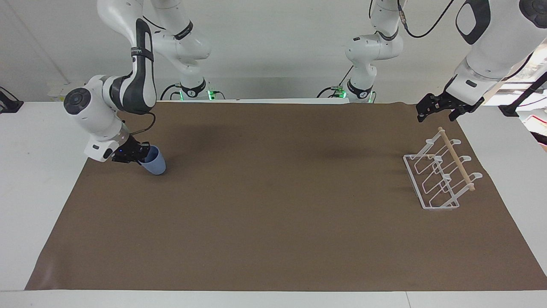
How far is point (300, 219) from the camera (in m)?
0.913
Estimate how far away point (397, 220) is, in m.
0.908
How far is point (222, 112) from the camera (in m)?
1.203
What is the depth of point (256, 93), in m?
2.007
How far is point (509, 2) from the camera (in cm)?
47.5
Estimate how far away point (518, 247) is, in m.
0.873
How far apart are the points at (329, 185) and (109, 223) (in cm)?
78.5
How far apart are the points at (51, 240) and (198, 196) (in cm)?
47.7
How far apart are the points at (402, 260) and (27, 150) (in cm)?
145.8
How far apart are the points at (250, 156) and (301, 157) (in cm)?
20.4
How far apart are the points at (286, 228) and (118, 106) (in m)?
0.627
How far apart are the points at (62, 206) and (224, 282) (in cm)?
64.0
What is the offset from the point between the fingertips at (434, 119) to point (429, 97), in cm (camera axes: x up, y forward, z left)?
4.4, -8.7, 6.7
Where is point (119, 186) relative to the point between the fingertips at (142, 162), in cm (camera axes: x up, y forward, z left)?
-9.1, 1.7, 9.2
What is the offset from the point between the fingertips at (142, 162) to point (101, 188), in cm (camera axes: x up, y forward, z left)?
-9.5, 1.2, 15.8
